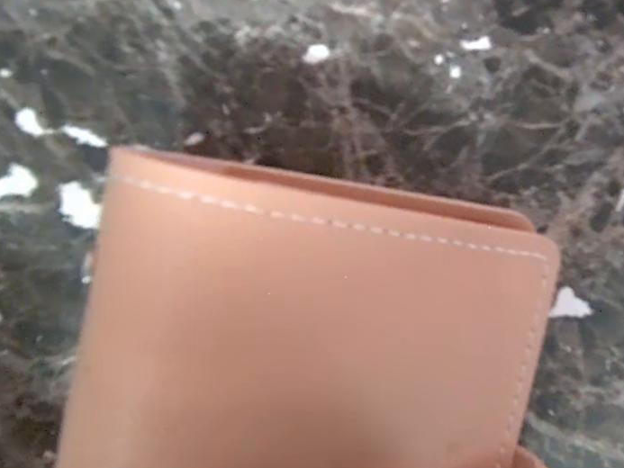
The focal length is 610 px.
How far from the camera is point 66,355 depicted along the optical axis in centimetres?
11.6

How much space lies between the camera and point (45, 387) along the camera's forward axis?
0.383 ft

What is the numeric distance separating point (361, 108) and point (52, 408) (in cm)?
7.5

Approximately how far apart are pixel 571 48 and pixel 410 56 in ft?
0.100

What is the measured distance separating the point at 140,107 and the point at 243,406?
0.172ft

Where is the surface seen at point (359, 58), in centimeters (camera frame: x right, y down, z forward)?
(0.9, -2.9, 10.7)

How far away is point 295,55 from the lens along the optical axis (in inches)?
4.19

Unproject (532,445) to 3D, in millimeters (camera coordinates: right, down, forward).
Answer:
(44, 39, 120)

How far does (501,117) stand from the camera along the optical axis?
0.108 meters

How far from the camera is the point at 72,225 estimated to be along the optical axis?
112 millimetres

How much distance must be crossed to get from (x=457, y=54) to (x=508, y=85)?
1.1cm

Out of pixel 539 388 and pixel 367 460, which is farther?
pixel 539 388

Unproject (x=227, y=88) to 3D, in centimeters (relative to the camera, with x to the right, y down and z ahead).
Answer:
(-1.4, -2.4, 10.8)

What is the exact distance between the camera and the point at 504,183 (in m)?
0.110

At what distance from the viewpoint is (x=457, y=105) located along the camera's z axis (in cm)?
10.8

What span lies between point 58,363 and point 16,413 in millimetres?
11

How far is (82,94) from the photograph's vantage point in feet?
0.354

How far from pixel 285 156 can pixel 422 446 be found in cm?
5.1

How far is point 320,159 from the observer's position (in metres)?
0.110
